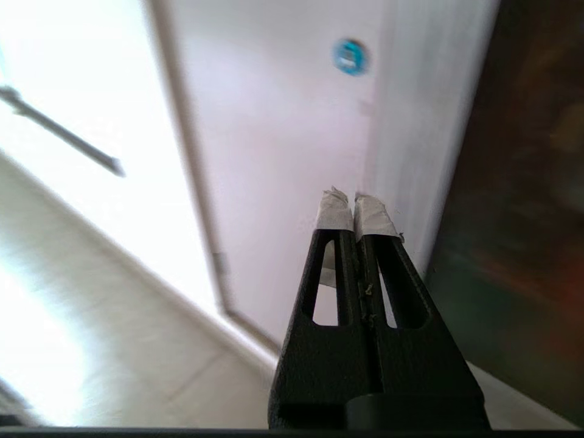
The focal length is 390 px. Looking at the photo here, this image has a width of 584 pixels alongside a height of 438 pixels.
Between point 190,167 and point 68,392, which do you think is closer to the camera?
point 190,167

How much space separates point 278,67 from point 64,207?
1.876 meters

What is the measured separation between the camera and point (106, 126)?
4.069 ft

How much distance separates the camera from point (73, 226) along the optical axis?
2092 mm

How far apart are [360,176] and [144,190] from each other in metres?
0.837

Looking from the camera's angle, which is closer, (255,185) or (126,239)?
(255,185)

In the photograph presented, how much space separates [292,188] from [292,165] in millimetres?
58

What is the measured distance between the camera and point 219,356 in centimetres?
152.1

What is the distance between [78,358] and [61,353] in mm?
78

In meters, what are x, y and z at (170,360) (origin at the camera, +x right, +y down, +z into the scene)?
(-0.464, 0.540, 1.520)

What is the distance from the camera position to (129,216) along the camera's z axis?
150.2cm

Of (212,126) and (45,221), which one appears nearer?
(212,126)

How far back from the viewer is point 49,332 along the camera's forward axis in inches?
64.82

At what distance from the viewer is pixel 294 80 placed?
67.9 centimetres

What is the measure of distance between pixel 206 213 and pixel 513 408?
0.901m

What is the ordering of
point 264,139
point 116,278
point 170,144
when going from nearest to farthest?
point 264,139 < point 170,144 < point 116,278

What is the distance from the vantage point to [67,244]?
2.003 m

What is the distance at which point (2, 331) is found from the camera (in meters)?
1.667

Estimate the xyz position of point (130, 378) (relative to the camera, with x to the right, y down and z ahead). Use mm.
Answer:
(-598, 590, 1483)

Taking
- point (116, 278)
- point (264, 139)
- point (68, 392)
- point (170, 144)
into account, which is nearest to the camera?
point (264, 139)

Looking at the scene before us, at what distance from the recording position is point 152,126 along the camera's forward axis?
1.022 meters

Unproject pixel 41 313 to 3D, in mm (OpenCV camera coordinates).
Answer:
(-1061, 401, 1714)

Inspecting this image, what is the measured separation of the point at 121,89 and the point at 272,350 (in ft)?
3.047
